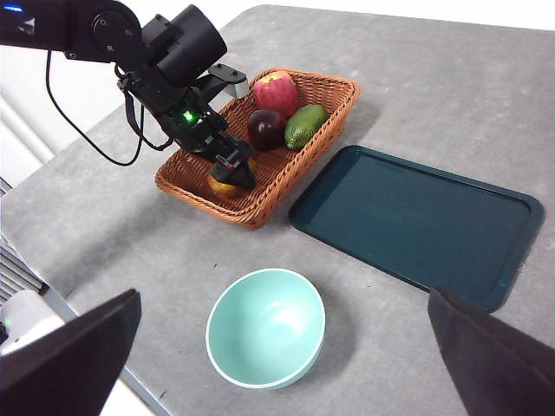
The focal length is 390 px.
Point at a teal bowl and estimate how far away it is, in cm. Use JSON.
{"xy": [266, 328], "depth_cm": 43.0}
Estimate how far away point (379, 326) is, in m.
0.406
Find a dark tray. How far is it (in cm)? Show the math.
Location: (416, 221)
Opposite edges: (308, 185), (525, 259)
Span in the image = sqrt((525 - 308)^2 + (259 - 185)^2) = 229 px
Physical span ≈ 27.1 cm
Distance from the camera = focal length * physical span / span in the image = 390 * 27.1 / 229 = 46.2 cm
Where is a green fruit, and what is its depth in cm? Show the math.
Location: (305, 126)
Opposite edges: (285, 143), (322, 106)
Span in the image = sqrt((322 - 285)^2 + (143 - 106)^2) = 52 px
Physical span ≈ 7.5 cm
Distance from the camera = focal length * physical span / span in the image = 390 * 7.5 / 52 = 56.2 cm
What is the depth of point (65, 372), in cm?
8.7
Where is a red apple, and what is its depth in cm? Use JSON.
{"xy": [276, 91], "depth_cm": 59.6}
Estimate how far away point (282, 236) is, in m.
0.512
